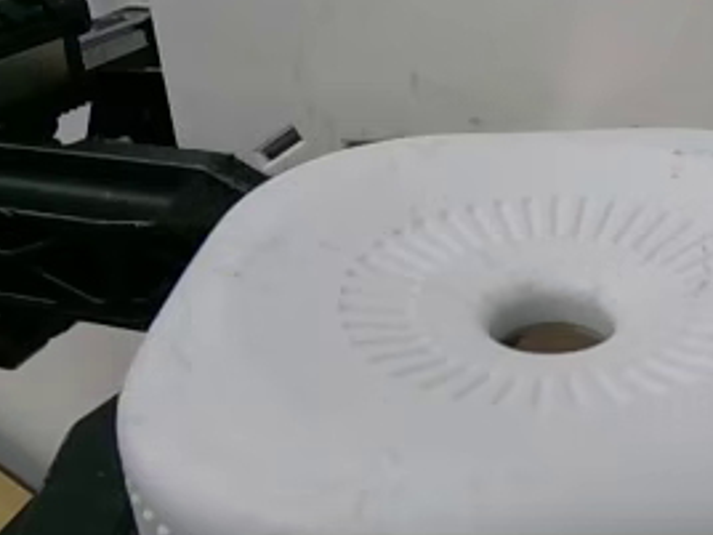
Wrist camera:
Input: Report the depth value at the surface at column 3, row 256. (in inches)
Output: 6.3 in
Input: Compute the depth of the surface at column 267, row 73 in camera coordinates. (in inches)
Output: 5.6 in
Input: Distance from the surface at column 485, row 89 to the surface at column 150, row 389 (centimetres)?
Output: 7.3 cm
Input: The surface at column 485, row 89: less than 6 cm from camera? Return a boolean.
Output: false
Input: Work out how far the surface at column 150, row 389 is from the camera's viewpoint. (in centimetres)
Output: 6.8 cm
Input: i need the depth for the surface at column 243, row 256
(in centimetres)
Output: 8.2 cm
